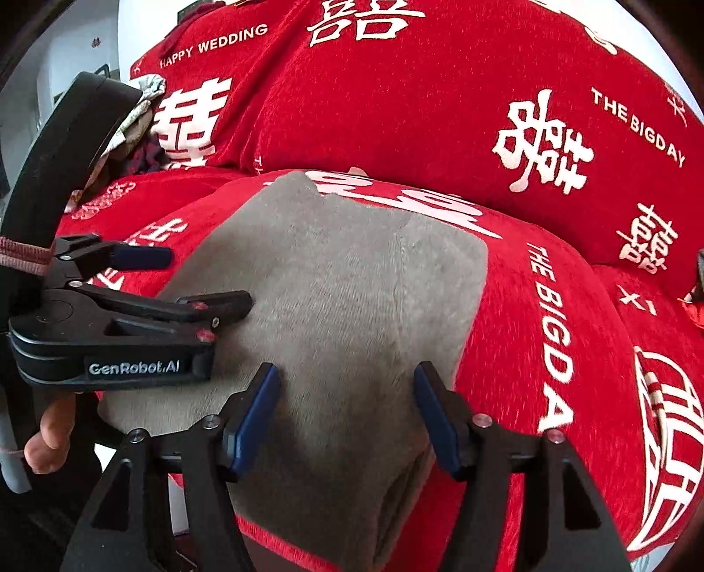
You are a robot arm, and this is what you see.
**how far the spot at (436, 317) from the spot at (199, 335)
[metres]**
0.113m.

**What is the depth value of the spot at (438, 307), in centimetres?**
14.1cm.

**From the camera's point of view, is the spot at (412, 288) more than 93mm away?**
Yes.

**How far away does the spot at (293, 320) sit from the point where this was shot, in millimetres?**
141mm.

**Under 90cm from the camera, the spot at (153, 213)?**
Yes.

